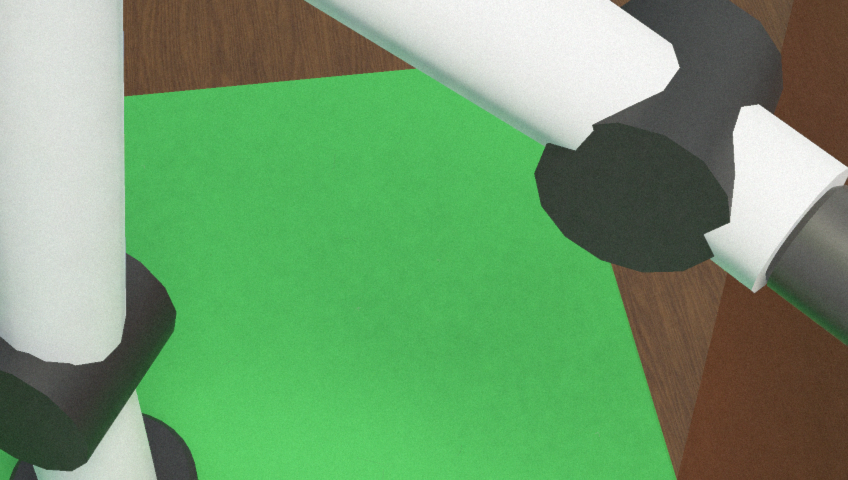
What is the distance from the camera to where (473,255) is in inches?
38.89

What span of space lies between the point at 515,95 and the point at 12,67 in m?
0.184

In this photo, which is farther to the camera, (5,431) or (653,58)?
(5,431)

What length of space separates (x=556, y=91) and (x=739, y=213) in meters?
0.087

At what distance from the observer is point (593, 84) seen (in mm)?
556

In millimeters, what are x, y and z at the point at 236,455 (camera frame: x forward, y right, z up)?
(883, -111, -128)

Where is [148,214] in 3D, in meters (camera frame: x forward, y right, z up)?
(1.011, -0.187, 0.017)

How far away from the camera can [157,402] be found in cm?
90.8

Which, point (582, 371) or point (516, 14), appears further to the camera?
point (582, 371)

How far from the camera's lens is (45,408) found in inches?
27.23

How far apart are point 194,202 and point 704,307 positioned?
3.657 ft

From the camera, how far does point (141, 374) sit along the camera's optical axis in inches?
29.24

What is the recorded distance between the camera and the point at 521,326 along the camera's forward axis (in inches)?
37.34

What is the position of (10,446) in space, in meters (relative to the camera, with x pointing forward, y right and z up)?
(0.736, -0.204, -0.102)

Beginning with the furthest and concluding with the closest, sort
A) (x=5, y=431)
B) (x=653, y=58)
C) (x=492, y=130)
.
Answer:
(x=492, y=130) > (x=5, y=431) > (x=653, y=58)

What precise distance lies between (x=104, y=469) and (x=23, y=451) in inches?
1.98

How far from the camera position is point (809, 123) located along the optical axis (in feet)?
3.692

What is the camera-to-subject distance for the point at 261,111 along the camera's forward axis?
1.078m

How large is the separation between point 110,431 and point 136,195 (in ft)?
0.990

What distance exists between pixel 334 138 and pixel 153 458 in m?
0.308

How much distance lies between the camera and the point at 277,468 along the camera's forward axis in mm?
877

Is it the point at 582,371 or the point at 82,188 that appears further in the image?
the point at 582,371

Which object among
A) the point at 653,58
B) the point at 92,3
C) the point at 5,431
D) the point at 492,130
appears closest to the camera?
the point at 92,3
